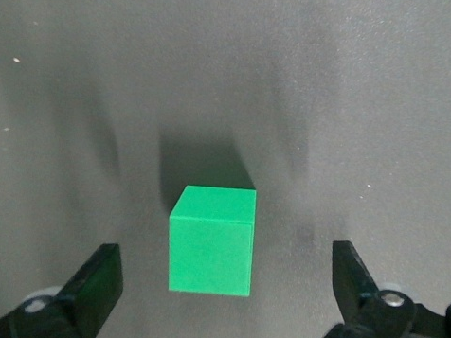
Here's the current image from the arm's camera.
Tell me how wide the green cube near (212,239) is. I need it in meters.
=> ~0.035 m
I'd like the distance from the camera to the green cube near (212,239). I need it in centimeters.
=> ~15.0 cm
